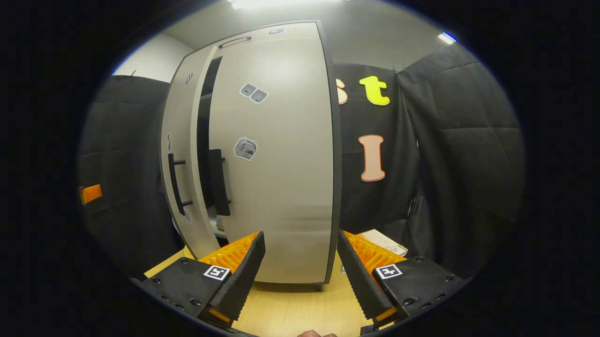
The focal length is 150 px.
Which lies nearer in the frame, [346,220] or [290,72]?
[290,72]

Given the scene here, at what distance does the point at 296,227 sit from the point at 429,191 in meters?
0.844

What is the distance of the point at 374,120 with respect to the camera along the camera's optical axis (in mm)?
769

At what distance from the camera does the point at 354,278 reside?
0.250 ft

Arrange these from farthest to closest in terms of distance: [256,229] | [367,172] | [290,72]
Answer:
[367,172] > [256,229] > [290,72]

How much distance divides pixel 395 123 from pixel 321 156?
2.678 ft

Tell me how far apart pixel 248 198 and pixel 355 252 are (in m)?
0.224

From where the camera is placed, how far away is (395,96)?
0.750 meters

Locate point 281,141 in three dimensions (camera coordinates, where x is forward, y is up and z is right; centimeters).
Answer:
(25.2, 6.0, -3.4)

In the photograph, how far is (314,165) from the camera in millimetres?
261

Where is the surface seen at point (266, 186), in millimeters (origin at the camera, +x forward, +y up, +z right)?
(265, -30, -64)

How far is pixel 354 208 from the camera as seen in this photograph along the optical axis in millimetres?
808

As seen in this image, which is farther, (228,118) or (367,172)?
(367,172)

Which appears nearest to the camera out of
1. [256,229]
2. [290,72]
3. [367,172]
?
[290,72]

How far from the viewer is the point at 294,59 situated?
0.225m

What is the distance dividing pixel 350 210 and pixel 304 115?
727 mm

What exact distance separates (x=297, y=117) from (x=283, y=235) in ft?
0.861

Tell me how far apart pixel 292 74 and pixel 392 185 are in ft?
2.836

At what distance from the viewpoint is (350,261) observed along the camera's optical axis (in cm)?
9.4

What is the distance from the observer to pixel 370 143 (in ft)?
2.548

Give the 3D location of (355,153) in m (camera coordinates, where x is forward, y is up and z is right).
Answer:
(0.777, 0.116, 0.294)

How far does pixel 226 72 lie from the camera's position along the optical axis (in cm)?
22.3
